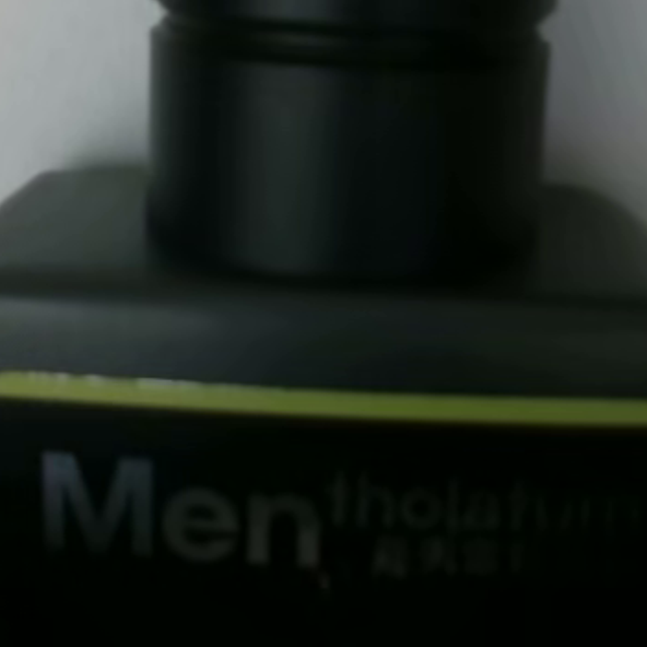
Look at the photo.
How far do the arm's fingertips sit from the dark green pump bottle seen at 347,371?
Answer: ~64 mm
